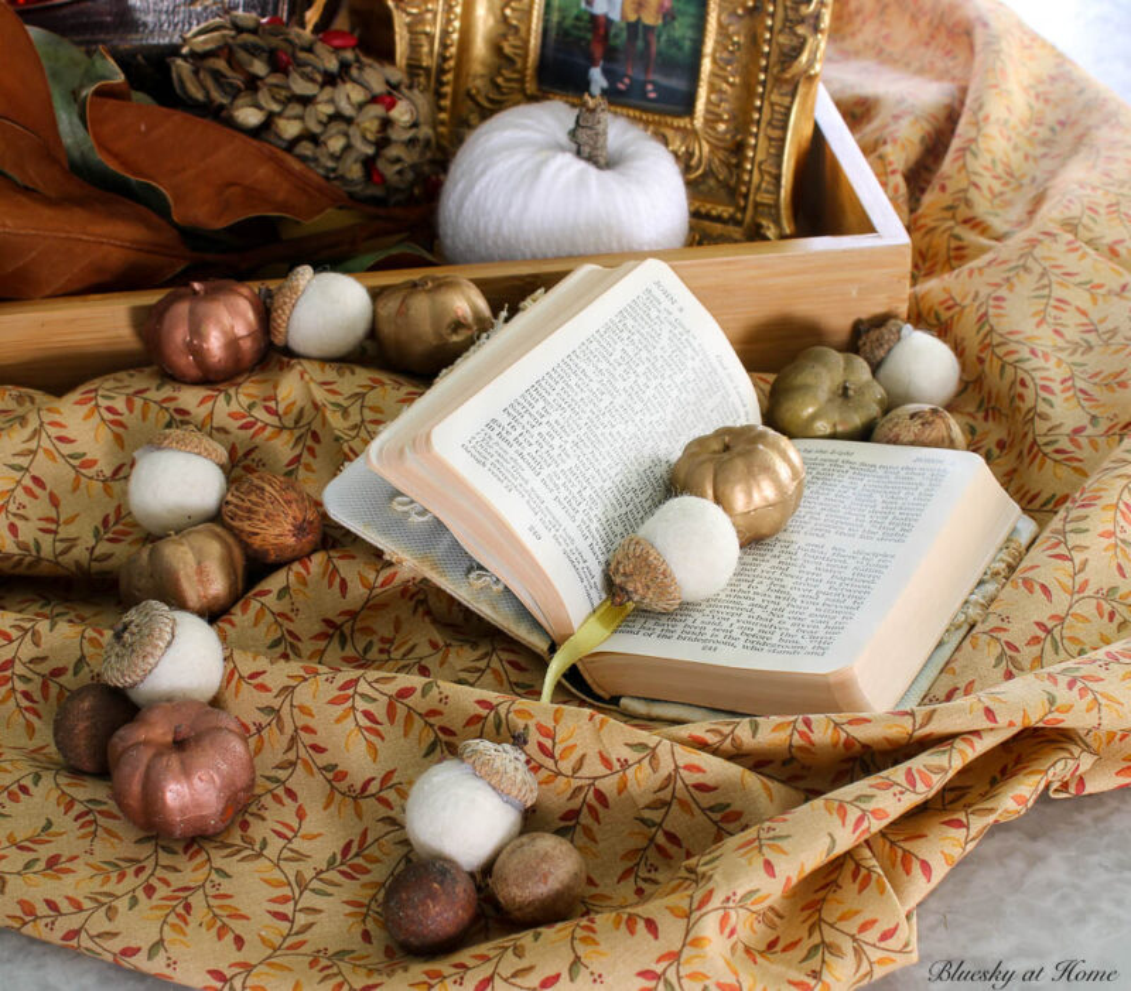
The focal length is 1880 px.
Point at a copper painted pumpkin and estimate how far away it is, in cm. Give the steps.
Pixel: (181, 769)
Edge pixels: (110, 766), (255, 772)
Span in pixels = √((255 - 110)² + (772 - 766)²) = 145 px
True span ≈ 4.9 cm
Distance = focal length × true span / span in pixels = 1880 × 4.9 / 145 = 63.5 cm
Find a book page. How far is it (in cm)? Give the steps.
Pixel: (830, 563)
Edge pixels: (604, 651), (986, 470)
Span in pixels = √((986 - 604)² + (651 - 470)²) = 423 px
True span ≈ 16.3 cm
Distance = focal length × true span / span in pixels = 1880 × 16.3 / 423 = 72.4 cm
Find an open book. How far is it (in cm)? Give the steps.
Pixel: (602, 475)
Edge pixels: (399, 419), (959, 605)
Span in pixels = √((959 - 399)² + (605 - 419)²) = 590 px
True span ≈ 22.7 cm
Distance = focal length × true span / span in pixels = 1880 × 22.7 / 590 = 72.3 cm
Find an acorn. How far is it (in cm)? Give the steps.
Pixel: (471, 803)
Edge pixels: (416, 850), (525, 755)
Span in pixels = √((525 - 416)² + (850 - 755)²) = 145 px
True span ≈ 4.9 cm
Distance = focal length × true span / span in pixels = 1880 × 4.9 / 145 = 63.5 cm
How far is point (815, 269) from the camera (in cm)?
86.4
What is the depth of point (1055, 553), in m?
0.746
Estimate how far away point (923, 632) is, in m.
0.718
